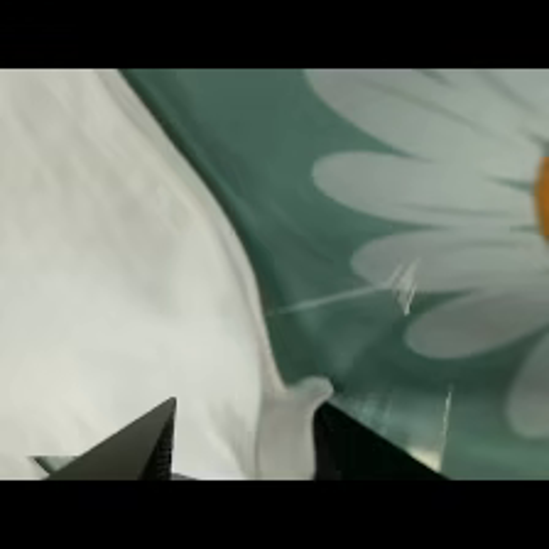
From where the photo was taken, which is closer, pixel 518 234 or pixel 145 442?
pixel 518 234

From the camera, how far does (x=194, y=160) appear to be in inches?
5.45

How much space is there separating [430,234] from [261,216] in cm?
4.0

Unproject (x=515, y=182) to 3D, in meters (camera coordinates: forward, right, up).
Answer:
(0.103, 0.051, 0.022)

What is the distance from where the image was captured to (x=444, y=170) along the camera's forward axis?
110 millimetres

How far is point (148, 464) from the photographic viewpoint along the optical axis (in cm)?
15.4

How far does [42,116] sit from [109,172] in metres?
0.028

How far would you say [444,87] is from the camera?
10.0 centimetres

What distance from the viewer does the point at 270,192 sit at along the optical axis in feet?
0.429

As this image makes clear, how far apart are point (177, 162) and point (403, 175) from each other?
57mm

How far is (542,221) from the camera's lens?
0.105m

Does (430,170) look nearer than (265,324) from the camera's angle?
Yes

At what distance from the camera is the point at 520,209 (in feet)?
0.348

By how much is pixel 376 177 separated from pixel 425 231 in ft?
0.052

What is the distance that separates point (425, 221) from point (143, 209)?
0.256 feet

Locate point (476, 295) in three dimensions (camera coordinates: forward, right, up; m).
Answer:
(0.116, 0.049, 0.002)

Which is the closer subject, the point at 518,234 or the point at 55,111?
the point at 518,234

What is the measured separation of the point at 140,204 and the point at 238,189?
0.035 meters

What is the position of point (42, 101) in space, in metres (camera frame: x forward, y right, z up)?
(0.167, -0.058, 0.060)

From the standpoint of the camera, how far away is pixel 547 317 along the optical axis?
11.9 centimetres

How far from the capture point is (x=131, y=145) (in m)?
0.148
